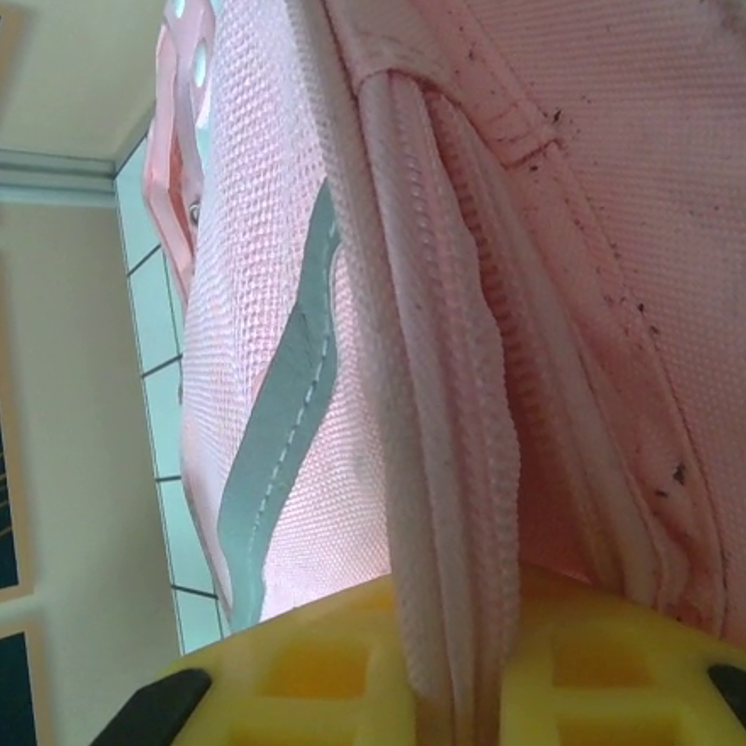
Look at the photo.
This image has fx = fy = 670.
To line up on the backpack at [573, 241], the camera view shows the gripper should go up.
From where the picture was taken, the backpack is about 9 centimeters away.
